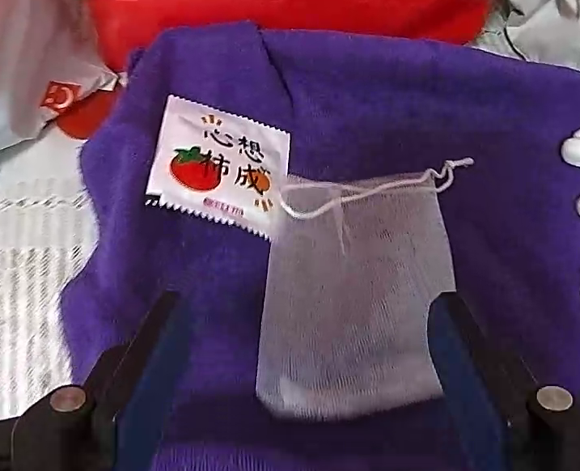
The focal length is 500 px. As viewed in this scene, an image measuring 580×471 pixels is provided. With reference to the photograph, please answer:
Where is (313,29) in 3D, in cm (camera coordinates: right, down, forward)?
(1.2, -10.8, 24.6)

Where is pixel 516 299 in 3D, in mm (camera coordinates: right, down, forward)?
(107, 33, 218)

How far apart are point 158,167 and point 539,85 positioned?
215mm

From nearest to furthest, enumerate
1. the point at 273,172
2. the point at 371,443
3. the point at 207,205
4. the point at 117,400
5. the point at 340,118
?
the point at 117,400, the point at 371,443, the point at 207,205, the point at 273,172, the point at 340,118

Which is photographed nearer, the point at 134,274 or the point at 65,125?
the point at 134,274

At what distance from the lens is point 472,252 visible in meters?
0.227

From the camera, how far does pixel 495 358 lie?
0.283 ft

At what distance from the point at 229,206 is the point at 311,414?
92 millimetres

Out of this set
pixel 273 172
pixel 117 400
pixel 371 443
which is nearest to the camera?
pixel 117 400

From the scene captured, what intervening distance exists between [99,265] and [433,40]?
7.97 inches

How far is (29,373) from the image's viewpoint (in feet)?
0.615

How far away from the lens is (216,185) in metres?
0.210

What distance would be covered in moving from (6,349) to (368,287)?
0.161 m

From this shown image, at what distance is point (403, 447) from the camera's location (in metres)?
0.172

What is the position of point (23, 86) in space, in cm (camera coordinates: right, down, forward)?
(-13.3, -7.0, 21.4)

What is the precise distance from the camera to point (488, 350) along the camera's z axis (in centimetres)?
8.9

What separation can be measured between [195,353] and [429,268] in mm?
107

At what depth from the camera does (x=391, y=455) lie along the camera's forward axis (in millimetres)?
165

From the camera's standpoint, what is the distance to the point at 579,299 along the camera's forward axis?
22.2 cm

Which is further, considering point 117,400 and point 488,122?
point 488,122

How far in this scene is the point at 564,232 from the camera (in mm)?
238

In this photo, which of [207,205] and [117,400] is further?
[207,205]

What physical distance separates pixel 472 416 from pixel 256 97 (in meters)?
0.195
